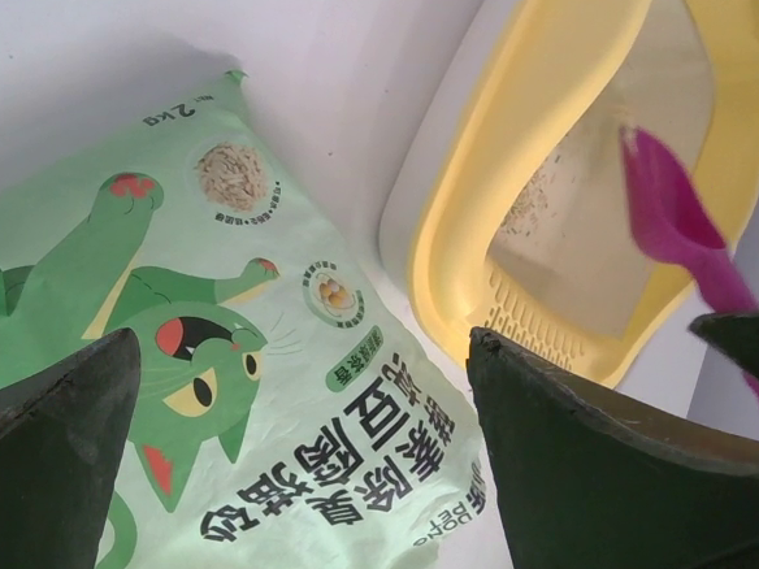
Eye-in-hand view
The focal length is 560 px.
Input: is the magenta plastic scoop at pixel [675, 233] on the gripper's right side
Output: Yes
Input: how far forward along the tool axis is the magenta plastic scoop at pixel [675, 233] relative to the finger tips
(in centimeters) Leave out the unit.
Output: 19.1
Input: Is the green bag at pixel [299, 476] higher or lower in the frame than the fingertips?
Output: Lower
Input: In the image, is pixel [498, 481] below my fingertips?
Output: Yes
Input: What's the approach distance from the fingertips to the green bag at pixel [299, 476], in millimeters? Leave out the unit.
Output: 7
